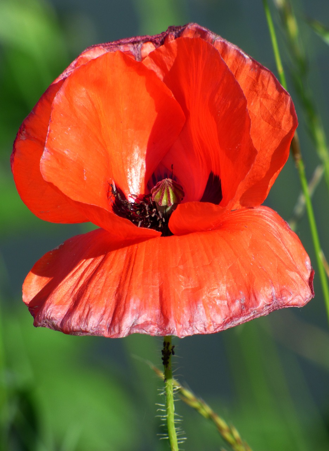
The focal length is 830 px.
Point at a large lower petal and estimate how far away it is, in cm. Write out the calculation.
Position in the image: (172, 279)
Edges: (25, 297), (309, 263)
Span in the image = sqrt((309 - 25)^2 + (297 - 263)^2) = 286 px
True span: about 6.2 cm
Depth = focal length * true span / span in the image = 830 * 6.2 / 286 = 18.0 cm
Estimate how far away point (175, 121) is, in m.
0.20
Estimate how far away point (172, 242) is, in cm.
18.4
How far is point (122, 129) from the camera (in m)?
0.20
